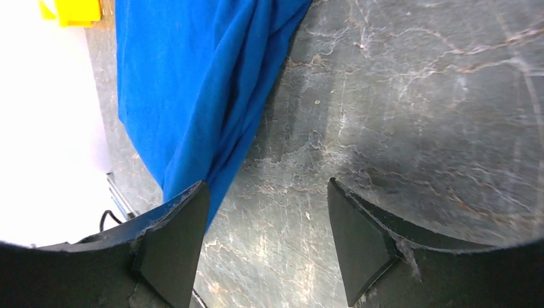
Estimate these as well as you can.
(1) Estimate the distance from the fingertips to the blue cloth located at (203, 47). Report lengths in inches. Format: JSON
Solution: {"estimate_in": 4.6}
